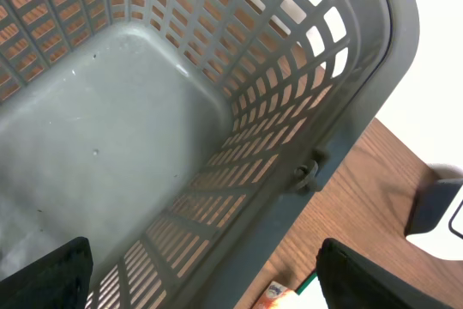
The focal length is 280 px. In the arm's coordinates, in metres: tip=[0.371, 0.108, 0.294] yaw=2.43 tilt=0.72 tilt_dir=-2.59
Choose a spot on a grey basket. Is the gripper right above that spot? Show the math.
Grey basket: at (136, 148)
Going straight down, the gripper lands at: (148, 228)
Gap right in the image ≈ -0.018 m
Gap up in the image ≈ 0.103 m
Image right, in the arm's axes = (cos(yaw), sin(yaw)) = (cos(2.43), sin(2.43)) = (-0.757, 0.653)
Image up, in the arm's axes = (-sin(yaw), cos(yaw)) = (-0.653, -0.757)
Move = gap right × image right + gap up × image up = -0.018 × (-0.757, 0.653) + 0.103 × (-0.653, -0.757) = (-0.054, -0.090) m
New position = tip + move = (0.371, 0.108) + (-0.054, -0.090) = (0.317, 0.018) m
Distance to move = √((-0.054)² + (-0.090)²) = 0.105 m
Lined up (within 0.02 m)? 0.105 ≥ 0.02, so no
